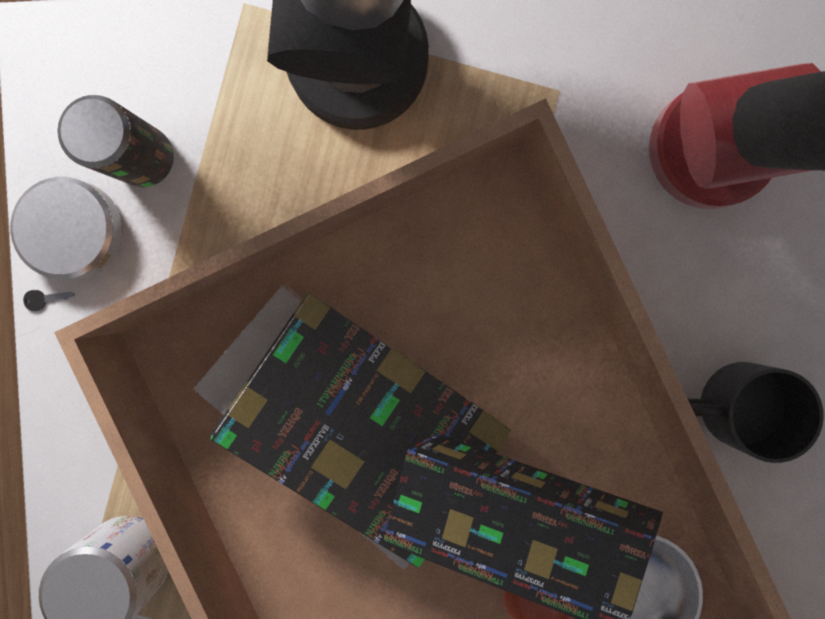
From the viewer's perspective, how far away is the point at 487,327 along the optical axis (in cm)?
82.2

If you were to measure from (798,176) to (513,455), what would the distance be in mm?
342

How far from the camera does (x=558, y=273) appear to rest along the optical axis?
0.821 meters

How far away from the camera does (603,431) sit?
2.701 ft

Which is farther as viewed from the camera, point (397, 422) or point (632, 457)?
point (632, 457)

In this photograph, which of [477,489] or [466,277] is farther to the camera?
[466,277]

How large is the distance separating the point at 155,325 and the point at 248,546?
0.678 feet

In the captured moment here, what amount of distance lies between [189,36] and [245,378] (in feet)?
0.975

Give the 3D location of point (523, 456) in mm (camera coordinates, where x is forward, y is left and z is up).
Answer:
(824, -95, -126)

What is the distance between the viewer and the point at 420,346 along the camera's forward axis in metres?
0.822

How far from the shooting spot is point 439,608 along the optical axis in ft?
2.709

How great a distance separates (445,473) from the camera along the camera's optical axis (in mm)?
677

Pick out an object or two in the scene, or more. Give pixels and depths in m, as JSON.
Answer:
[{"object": "mug", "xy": [761, 411], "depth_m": 0.822}, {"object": "key", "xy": [42, 299], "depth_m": 0.821}]

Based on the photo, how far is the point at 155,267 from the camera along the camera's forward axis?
825mm

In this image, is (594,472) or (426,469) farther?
(594,472)

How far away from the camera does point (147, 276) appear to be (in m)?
0.825

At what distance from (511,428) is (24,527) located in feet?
3.533

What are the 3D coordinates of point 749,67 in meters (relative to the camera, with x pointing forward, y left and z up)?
(0.822, -0.289, 0.208)
